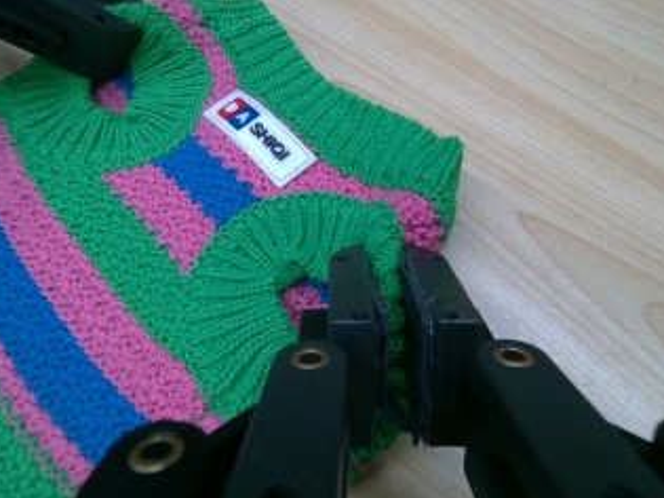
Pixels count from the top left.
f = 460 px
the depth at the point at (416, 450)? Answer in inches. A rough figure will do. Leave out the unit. 4
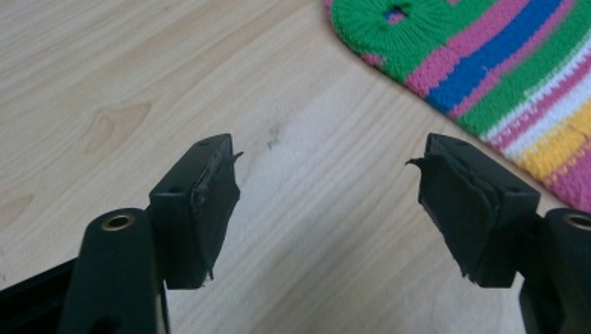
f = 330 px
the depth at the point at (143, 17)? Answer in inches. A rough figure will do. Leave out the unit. 8
